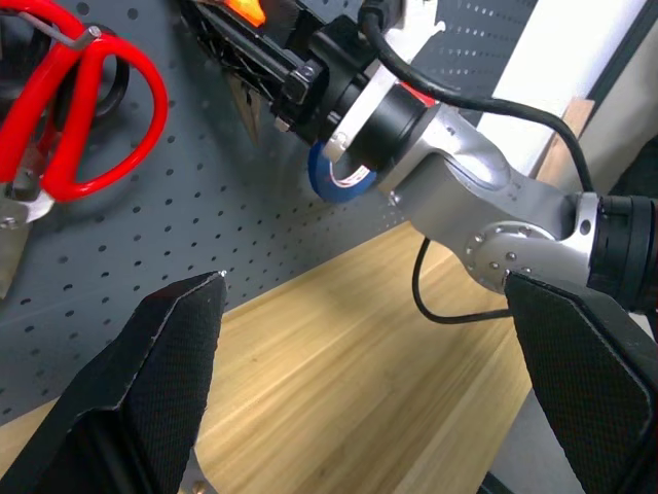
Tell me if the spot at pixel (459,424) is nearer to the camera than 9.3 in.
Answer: no
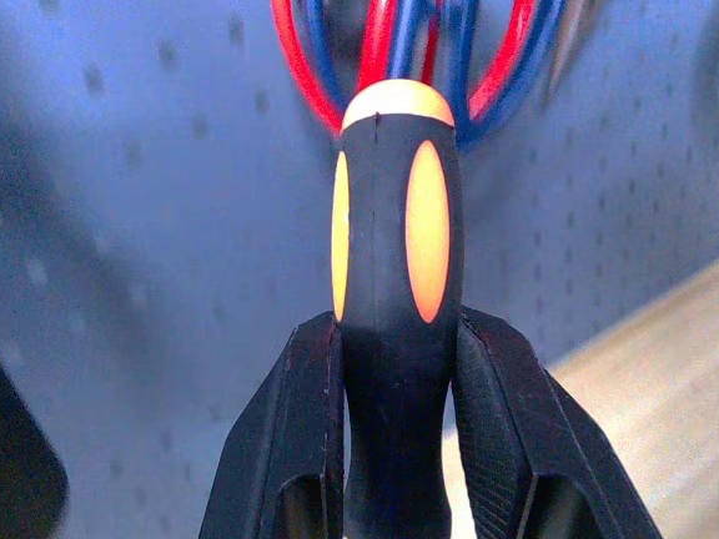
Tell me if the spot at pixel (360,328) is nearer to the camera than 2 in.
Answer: no
